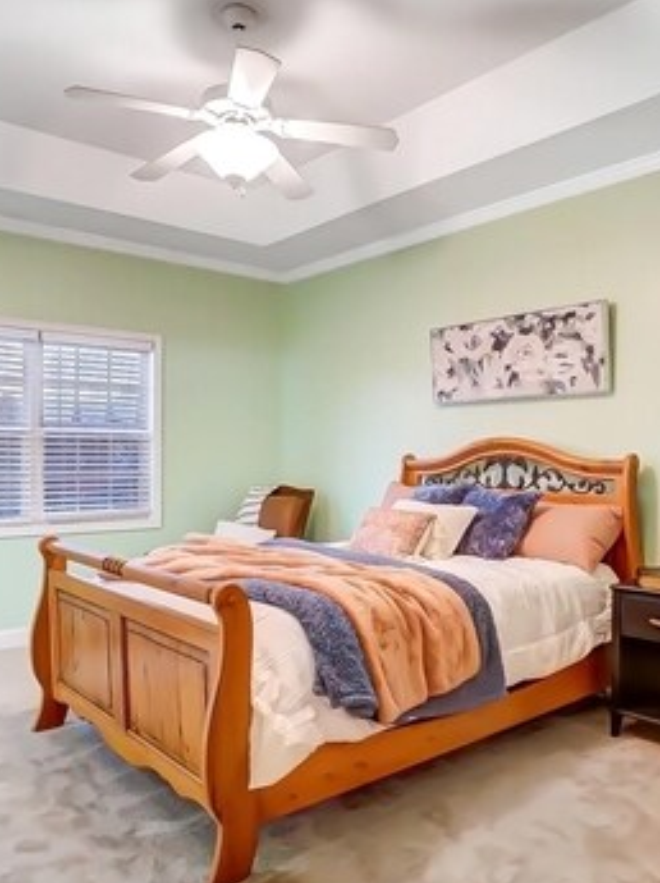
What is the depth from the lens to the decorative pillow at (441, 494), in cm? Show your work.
Opposite edges: (410, 493), (468, 493)
Physical size across the line of sight ≈ 31.4 cm
Apparent size = 468 − 410 = 58 px
Focal length ≈ 760 px
Distance = focal length × physical size / apparent size = 760 × 31.4 / 58 = 411.4 cm
